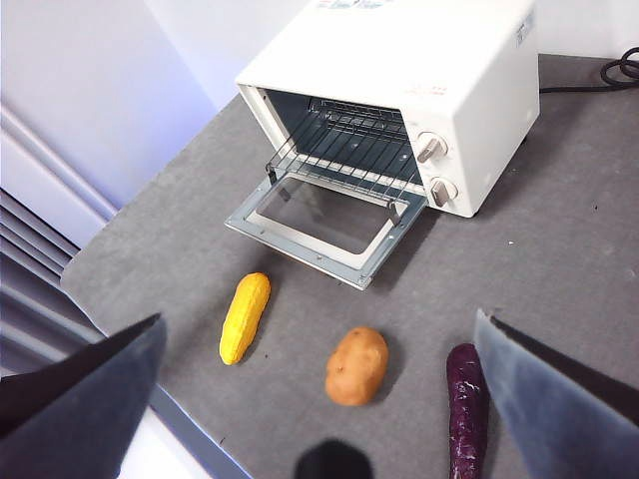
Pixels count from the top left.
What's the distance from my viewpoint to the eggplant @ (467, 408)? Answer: 443 mm
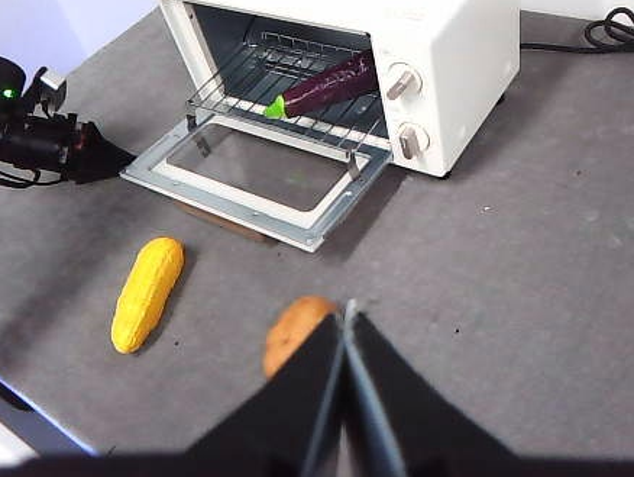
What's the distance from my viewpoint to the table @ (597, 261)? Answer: 620 mm
